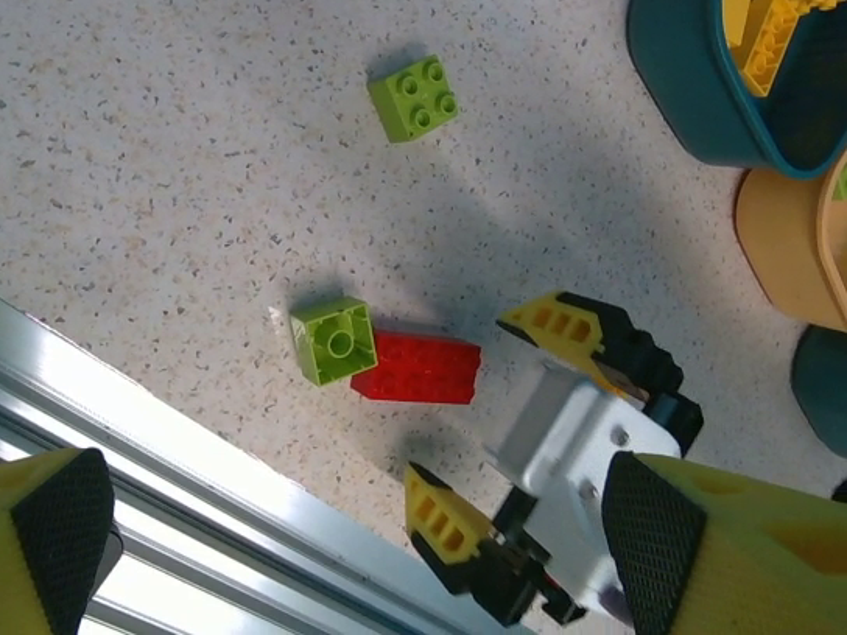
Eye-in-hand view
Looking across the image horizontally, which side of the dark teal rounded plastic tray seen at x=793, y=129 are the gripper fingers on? left
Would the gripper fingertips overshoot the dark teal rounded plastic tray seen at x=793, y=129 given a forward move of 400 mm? yes
